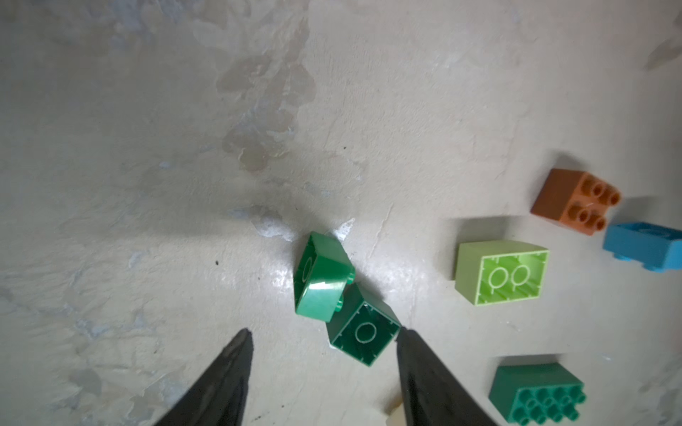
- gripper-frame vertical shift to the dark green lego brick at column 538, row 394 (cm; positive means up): -11
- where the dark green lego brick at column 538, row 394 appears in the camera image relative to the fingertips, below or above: below
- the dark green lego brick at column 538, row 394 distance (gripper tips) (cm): 20
